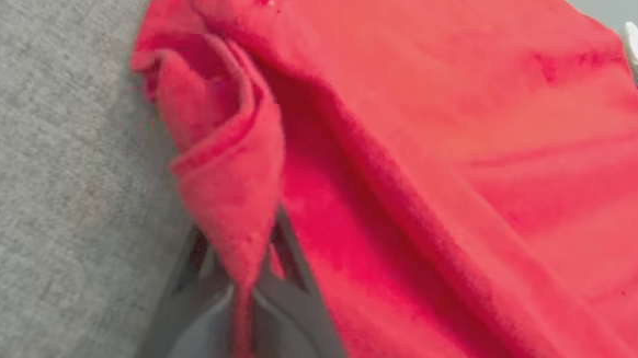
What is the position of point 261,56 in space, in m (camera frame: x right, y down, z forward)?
(-0.013, -0.028, 0.122)

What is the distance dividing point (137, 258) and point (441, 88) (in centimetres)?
11.9

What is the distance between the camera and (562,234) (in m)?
0.195

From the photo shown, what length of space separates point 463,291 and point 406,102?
57 millimetres

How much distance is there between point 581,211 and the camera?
20.8 centimetres

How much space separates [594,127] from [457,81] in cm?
8.2

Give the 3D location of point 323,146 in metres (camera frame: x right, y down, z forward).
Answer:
(0.001, -0.008, 0.132)

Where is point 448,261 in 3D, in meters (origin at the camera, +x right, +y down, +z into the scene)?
(0.031, 0.020, 0.138)

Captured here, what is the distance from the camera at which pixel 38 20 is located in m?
0.104

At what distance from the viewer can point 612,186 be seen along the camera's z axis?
0.743 feet

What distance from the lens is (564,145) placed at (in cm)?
21.3

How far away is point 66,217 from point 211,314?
1.46 inches

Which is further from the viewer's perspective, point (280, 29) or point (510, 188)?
point (510, 188)

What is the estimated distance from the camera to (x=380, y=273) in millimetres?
134

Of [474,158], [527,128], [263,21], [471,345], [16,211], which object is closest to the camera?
[16,211]

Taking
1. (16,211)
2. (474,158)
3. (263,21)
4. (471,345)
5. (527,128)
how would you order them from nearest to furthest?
(16,211), (263,21), (471,345), (474,158), (527,128)

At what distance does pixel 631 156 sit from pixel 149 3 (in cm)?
20.6

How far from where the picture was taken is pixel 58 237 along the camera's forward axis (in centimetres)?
9.1

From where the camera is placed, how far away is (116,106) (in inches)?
4.24

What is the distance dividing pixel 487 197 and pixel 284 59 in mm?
81

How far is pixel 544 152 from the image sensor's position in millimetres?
201

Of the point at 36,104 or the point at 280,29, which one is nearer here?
the point at 36,104

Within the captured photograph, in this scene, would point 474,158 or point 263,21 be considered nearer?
point 263,21
